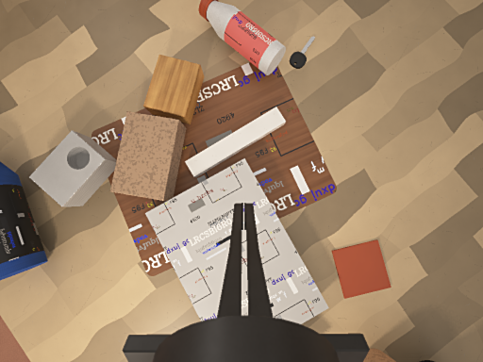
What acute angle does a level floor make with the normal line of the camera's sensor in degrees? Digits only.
86
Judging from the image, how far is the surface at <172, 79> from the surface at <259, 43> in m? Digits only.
0.129
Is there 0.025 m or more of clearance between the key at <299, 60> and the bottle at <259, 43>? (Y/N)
N
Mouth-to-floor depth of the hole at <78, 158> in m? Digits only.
0.017
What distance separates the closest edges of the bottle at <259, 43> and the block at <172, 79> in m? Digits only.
0.055
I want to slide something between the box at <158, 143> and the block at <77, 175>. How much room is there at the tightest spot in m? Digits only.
0.016
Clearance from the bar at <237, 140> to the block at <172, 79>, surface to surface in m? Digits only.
0.048
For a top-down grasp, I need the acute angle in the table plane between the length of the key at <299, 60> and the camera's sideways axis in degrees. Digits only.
55
